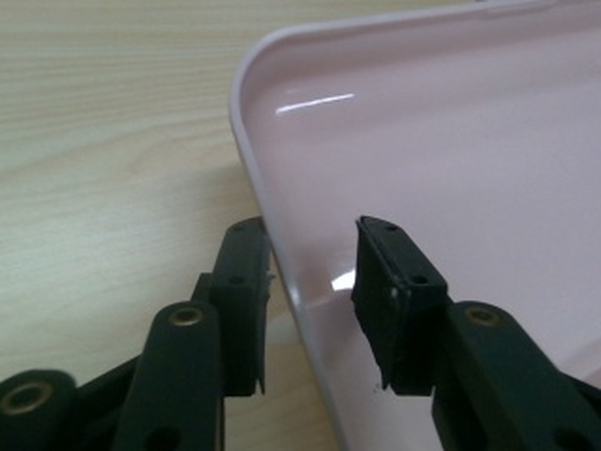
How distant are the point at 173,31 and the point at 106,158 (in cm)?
7.6

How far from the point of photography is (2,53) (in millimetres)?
180

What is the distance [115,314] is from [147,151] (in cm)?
7.9

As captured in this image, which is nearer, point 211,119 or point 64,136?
point 64,136

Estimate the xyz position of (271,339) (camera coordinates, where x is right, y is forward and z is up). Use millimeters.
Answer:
(-15, 204, -57)

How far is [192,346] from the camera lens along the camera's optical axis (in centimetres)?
6.4

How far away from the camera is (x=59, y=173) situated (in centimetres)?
18.1

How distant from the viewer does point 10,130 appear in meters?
0.177

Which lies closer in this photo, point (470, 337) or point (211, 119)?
point (470, 337)

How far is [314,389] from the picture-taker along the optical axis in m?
0.207

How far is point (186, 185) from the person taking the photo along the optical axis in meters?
0.199

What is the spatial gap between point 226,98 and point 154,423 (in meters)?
0.186

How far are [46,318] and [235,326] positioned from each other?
0.462 feet

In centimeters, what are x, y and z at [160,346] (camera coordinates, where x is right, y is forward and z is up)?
(-2.2, 6.3, -1.9)

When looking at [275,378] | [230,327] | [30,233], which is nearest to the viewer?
[230,327]

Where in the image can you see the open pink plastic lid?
(477, 188)

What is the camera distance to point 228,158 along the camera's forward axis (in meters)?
0.207

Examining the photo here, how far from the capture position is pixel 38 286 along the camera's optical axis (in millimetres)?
173
